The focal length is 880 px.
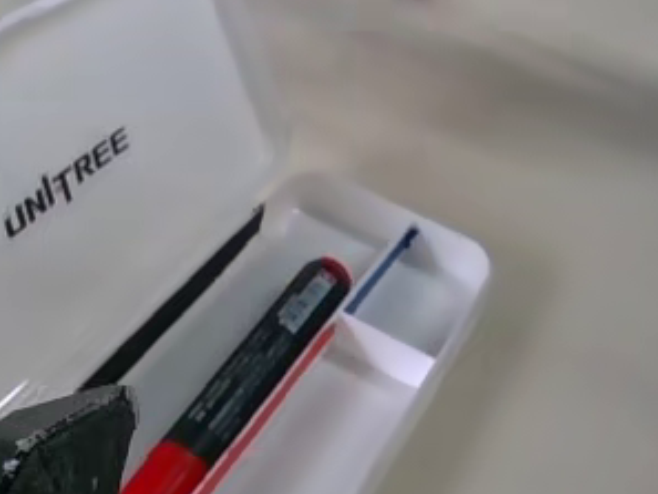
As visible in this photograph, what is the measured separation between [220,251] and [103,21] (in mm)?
82

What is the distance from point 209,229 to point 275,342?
56 millimetres

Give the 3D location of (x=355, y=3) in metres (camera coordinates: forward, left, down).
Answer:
(0.478, -0.014, -0.126)

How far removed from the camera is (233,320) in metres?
0.30

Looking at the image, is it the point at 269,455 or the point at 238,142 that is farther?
the point at 238,142

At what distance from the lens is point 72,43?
0.849 feet

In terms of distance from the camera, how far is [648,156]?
0.42 m

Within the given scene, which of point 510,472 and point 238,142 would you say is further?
point 238,142

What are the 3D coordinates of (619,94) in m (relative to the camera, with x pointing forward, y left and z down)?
(0.460, -0.150, -0.078)

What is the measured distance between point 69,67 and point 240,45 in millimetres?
78

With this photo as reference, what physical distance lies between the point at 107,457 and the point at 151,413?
0.587 ft

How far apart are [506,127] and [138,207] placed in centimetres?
20.0

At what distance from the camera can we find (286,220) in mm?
339

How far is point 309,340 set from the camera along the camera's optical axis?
0.28 metres

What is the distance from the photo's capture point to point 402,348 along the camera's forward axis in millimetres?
284

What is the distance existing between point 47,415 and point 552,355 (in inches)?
10.03

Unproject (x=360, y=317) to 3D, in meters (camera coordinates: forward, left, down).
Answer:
(0.309, -0.011, 0.025)

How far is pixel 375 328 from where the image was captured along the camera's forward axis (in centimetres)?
30.7

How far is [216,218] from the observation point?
31.0 cm

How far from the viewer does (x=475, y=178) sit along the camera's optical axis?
382mm
